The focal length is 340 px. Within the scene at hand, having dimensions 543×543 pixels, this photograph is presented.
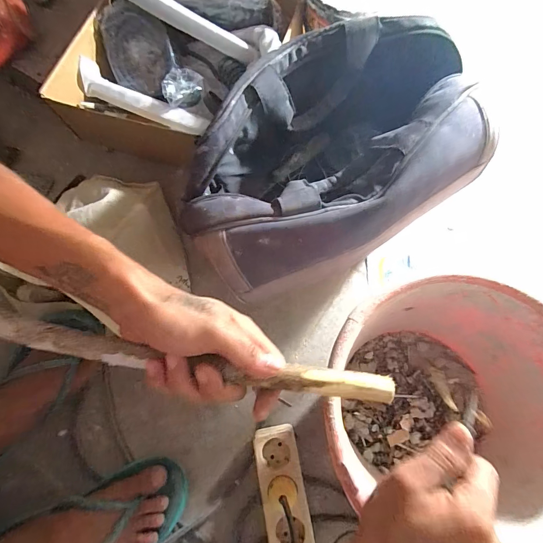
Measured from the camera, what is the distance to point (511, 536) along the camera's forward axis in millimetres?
330

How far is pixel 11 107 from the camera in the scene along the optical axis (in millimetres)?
846

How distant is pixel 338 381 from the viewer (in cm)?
24.9

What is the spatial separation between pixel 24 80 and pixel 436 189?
0.959 metres

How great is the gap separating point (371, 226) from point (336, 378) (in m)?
0.157

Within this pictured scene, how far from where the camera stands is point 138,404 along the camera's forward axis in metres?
0.517

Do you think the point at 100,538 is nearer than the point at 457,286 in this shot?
No

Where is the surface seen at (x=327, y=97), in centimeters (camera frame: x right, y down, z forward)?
(7.5, -23.3, 44.7)

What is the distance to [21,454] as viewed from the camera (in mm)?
497

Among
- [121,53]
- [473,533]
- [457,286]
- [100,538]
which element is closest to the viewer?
[473,533]

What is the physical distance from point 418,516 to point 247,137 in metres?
0.394

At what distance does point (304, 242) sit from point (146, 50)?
1.832 ft

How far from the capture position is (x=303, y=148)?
52.7cm

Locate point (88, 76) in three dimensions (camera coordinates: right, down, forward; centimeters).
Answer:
(-32.6, -34.9, 60.6)

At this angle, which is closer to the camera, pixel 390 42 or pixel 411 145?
pixel 411 145

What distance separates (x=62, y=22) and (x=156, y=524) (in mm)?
1034

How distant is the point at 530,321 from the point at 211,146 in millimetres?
393

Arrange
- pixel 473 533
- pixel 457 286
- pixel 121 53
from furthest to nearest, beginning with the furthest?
pixel 121 53
pixel 457 286
pixel 473 533

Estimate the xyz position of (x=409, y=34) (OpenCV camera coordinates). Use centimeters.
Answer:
(15.7, -27.1, 38.0)

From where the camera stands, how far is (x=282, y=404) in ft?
1.677

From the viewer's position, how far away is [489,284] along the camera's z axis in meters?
0.356

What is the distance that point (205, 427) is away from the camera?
509 mm
